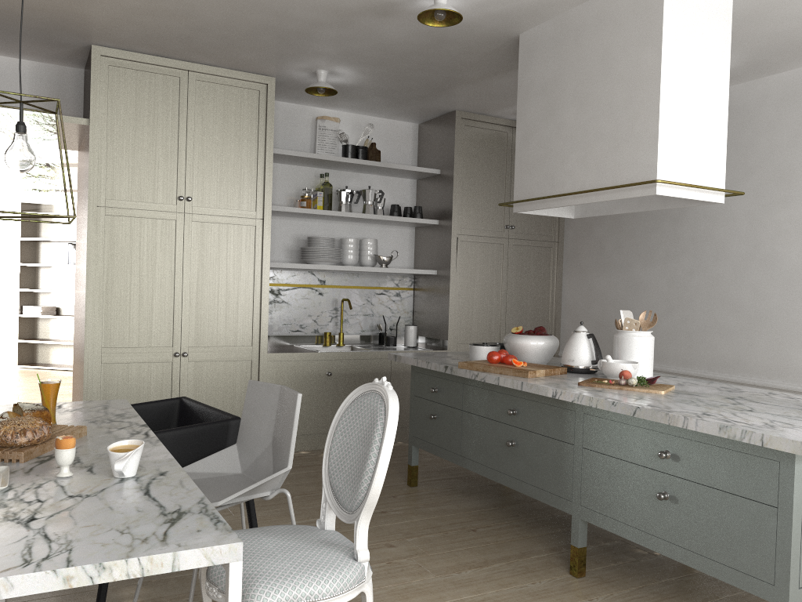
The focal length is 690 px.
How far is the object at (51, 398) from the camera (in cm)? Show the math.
Opposite edges: (54, 378), (51, 423)
Actual size ≈ 14.8 cm
Size in pixels = √((54 − 51)² + (423 − 378)²) = 45 px
Distance from the camera = focal length × actual size ÷ size in pixels = 690 × 14.8 ÷ 45 = 226.9 cm
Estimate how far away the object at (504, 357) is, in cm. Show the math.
Opposite edges: (486, 357), (527, 363)
Actual size ≈ 18.5 cm
Size in pixels = √((527 − 486)² + (363 − 357)²) = 41 px
Distance from the camera = focal length × actual size ÷ size in pixels = 690 × 18.5 ÷ 41 = 311.3 cm
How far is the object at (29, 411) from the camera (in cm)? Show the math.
Opposite edges: (13, 406), (51, 416)
Actual size ≈ 12.3 cm
Size in pixels = √((51 − 13)² + (416 − 406)²) = 39 px
Distance from the camera = focal length × actual size ÷ size in pixels = 690 × 12.3 ÷ 39 = 217.6 cm
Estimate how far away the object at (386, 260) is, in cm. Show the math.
Opposite edges: (375, 258), (398, 252)
Actual size ≈ 17.6 cm
Size in pixels = √((398 − 375)² + (258 − 252)²) = 24 px
Distance from the camera = focal length × actual size ÷ size in pixels = 690 × 17.6 ÷ 24 = 506.0 cm
